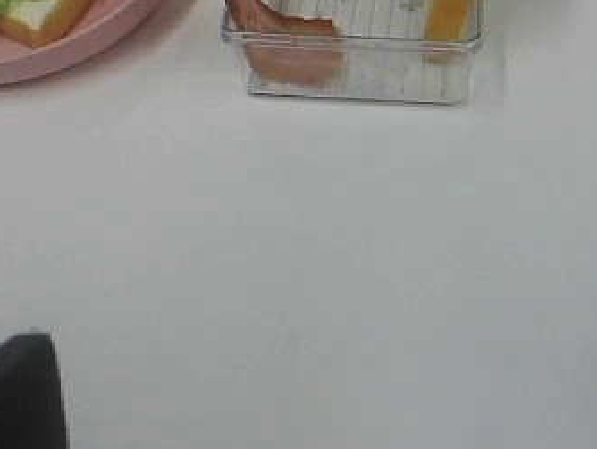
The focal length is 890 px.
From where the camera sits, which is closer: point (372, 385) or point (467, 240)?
point (372, 385)

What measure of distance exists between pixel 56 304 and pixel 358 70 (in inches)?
7.37

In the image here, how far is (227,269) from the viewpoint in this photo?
0.42 meters

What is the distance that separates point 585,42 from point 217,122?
0.691 ft

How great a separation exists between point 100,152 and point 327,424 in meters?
0.19

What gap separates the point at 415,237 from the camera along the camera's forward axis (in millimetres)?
424

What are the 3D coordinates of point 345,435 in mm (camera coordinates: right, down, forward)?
(19, 85, 371)

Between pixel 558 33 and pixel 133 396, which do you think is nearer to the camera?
pixel 133 396

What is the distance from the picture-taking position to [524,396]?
0.37 m

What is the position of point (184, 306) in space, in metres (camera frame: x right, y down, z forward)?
(-0.051, 0.037, 0.413)

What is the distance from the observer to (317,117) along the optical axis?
18.69 inches

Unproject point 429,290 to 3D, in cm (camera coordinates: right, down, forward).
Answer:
(6.0, 3.0, 40.7)

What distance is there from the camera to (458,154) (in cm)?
45.1

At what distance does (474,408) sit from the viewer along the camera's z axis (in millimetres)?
373

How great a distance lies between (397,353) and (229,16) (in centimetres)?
19.2

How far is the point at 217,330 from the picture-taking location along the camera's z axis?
404 millimetres

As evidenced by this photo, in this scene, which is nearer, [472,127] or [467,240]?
[467,240]

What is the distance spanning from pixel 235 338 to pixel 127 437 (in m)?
0.06

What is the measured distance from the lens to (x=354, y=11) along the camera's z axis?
0.52 metres

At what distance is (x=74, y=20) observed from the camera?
1.722ft

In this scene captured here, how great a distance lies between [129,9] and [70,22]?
0.159ft

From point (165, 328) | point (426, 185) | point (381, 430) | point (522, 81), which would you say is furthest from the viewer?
point (522, 81)

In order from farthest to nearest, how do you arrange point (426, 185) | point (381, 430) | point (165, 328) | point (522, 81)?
point (522, 81), point (426, 185), point (165, 328), point (381, 430)
